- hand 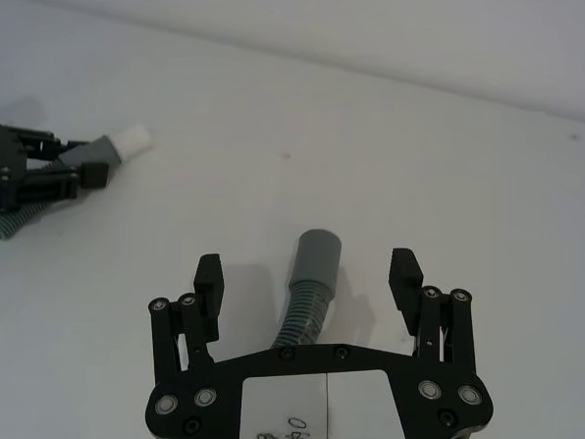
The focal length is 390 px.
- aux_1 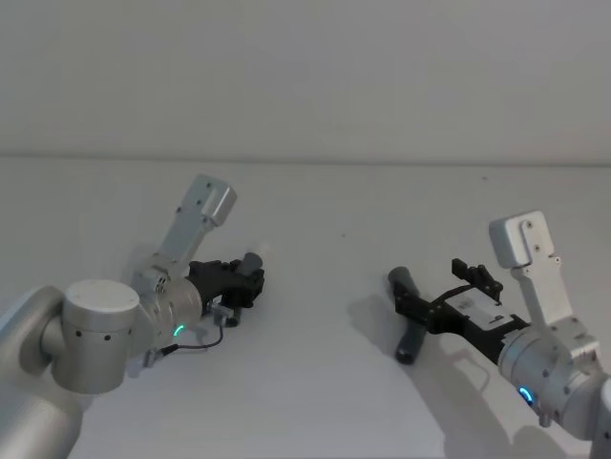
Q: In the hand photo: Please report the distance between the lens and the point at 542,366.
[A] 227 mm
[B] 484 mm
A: A
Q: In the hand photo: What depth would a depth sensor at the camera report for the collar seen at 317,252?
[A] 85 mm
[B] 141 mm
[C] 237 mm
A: C
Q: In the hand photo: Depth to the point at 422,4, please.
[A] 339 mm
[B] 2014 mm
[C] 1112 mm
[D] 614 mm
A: A
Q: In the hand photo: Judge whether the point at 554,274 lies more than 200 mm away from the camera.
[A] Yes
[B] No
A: A
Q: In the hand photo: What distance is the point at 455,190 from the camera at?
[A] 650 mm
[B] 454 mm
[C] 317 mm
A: C
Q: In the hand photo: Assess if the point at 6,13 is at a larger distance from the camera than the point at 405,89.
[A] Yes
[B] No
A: A
